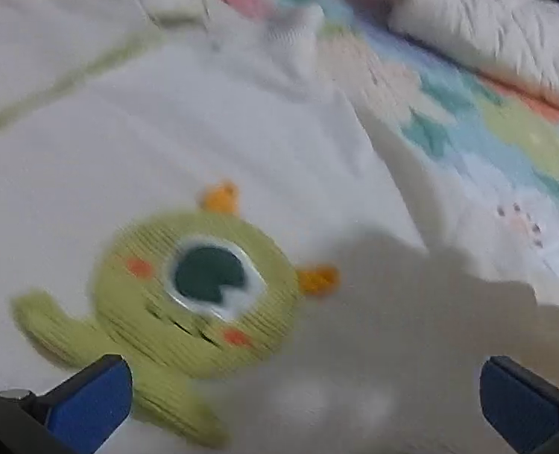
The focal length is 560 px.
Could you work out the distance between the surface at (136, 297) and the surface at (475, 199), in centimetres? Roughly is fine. About 28 centimetres, straight-line.
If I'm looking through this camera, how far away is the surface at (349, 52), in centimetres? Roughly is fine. The depth is 55 centimetres.
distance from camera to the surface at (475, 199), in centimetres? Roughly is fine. About 41 centimetres.
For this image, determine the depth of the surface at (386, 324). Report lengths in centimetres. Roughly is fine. Roughly 29 centimetres from the viewpoint.
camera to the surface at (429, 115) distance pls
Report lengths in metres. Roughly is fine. I'd estimate 0.50 metres.
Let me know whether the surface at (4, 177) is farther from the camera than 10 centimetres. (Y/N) Y
